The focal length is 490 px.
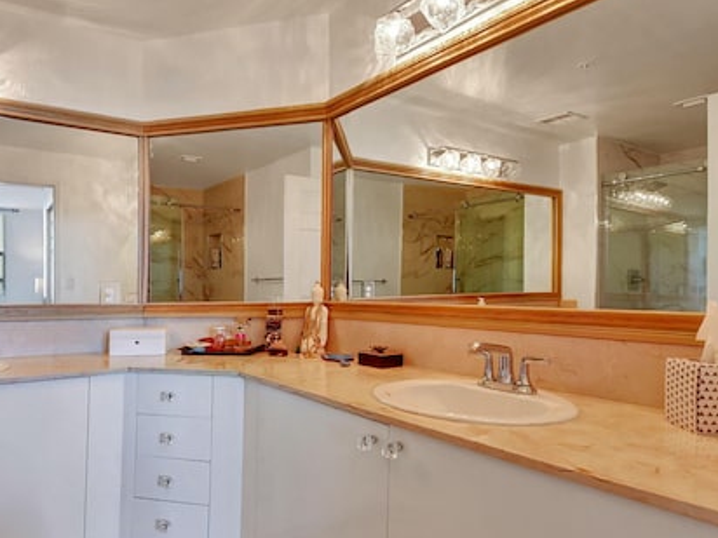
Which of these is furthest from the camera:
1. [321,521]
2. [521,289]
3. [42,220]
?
[42,220]

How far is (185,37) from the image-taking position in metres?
2.12

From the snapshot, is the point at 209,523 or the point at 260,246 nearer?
the point at 209,523

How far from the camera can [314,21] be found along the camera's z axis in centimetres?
212

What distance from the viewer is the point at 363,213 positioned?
6.86 feet

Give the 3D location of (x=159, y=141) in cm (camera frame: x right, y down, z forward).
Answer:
(-92, -58, 213)

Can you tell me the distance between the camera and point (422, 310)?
5.93 ft

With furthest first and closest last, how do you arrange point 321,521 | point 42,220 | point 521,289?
point 42,220, point 521,289, point 321,521

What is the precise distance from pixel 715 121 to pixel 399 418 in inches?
36.4

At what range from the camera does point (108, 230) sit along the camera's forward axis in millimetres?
2021

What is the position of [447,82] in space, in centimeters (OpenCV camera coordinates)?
(28, -63, 173)

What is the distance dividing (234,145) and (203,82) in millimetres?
316

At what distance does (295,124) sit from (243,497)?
1536 mm

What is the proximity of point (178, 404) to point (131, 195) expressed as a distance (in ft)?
3.31

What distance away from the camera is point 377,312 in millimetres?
1986

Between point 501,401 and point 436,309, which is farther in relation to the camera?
point 436,309

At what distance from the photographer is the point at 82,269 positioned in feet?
6.39

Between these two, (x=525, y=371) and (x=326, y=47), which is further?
(x=326, y=47)

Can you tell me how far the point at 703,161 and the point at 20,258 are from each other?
2197mm

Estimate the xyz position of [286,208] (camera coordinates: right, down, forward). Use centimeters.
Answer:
(-34, -28, 220)

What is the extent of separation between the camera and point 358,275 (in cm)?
212

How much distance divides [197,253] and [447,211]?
3.55 feet

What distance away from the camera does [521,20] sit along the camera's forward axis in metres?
1.48
